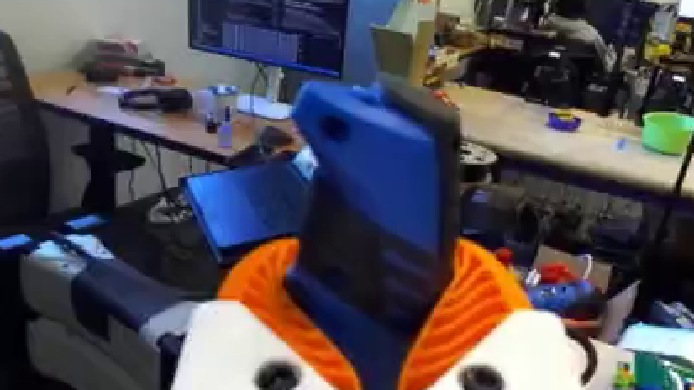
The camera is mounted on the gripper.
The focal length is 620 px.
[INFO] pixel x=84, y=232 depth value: 0.55 meters
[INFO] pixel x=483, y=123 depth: 2.36 meters
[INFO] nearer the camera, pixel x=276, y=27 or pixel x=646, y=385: pixel x=646, y=385
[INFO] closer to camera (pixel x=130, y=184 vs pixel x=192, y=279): pixel x=192, y=279
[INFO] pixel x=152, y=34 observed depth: 2.83 meters
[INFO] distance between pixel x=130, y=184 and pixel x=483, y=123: 1.72 meters
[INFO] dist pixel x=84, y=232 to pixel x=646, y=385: 0.66 meters
